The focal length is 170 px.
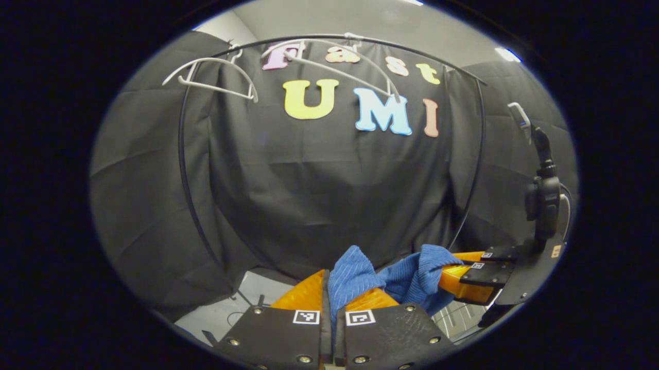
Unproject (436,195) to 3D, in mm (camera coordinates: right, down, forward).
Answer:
(620, 55, 811)

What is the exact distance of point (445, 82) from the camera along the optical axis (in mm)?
588

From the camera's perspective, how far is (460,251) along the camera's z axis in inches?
32.73

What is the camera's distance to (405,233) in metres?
0.880

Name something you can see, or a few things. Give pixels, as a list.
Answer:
- blue ribbed garment [381,280]
- black rail [183,169]

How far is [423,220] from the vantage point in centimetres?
84.5

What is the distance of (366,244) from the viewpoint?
870 millimetres

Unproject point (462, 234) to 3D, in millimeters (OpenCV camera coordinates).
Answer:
(940, 386, 839)

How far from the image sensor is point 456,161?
2.297 feet

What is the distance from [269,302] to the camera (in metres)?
0.897

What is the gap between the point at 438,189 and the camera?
803mm
